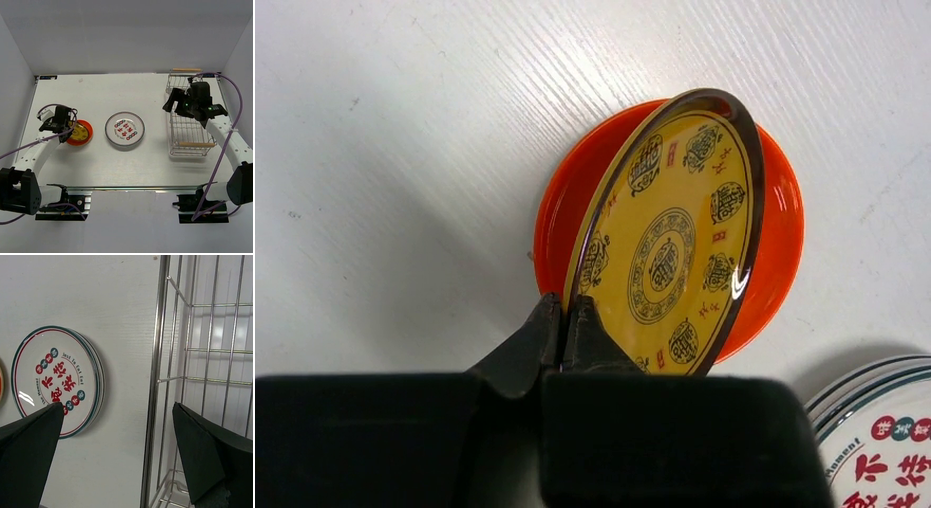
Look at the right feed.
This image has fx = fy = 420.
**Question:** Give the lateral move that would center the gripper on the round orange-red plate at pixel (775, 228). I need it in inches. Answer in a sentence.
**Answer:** The lateral shift required before the jaws line up with the round orange-red plate at pixel (775, 228) is 4.5in right.

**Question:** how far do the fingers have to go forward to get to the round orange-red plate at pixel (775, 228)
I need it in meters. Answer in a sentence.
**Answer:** Ignoring sideways offset, the round orange-red plate at pixel (775, 228) is ahead of the fingertips along the tool axis by 0.085m.

